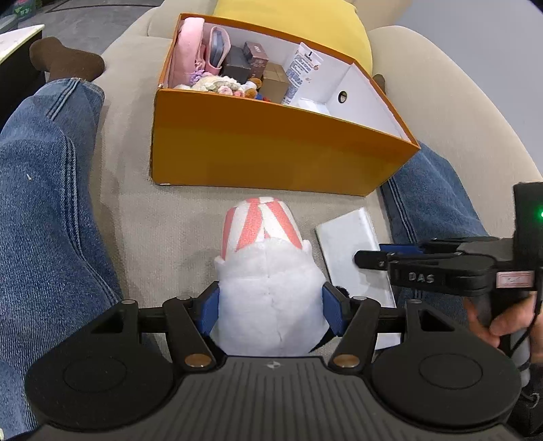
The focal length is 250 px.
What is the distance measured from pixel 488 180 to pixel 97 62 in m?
0.729

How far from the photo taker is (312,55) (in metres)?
0.295

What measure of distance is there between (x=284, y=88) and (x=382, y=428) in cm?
37.8

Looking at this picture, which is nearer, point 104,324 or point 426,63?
point 104,324

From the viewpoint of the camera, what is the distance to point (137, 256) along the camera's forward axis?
8.13 inches

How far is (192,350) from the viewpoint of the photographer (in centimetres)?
6.4

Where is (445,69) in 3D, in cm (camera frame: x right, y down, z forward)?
(42.7, -38.8, 42.4)

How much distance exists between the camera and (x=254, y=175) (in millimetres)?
262

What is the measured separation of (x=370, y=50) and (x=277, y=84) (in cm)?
41.8

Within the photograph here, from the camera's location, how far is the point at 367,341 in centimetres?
6.8

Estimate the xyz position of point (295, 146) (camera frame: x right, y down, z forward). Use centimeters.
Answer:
(2.2, -7.6, 23.2)

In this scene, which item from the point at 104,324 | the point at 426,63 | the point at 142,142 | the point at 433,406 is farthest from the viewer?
the point at 426,63

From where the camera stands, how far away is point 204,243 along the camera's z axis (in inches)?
9.37

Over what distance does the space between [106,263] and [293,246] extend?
0.460 ft

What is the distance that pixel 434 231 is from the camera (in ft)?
0.955

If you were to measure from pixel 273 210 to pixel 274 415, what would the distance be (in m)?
0.122

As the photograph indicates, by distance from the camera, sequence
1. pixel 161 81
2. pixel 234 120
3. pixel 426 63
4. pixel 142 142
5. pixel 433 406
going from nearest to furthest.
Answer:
pixel 433 406 < pixel 161 81 < pixel 234 120 < pixel 142 142 < pixel 426 63

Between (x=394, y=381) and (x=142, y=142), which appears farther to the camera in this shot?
(x=142, y=142)

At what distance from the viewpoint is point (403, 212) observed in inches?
13.08

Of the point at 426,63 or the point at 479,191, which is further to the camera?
the point at 426,63

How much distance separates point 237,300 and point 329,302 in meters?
0.046

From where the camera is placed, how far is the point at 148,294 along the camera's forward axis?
7.70 inches

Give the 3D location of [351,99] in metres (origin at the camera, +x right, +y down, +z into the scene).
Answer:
(0.132, -0.215, 0.374)
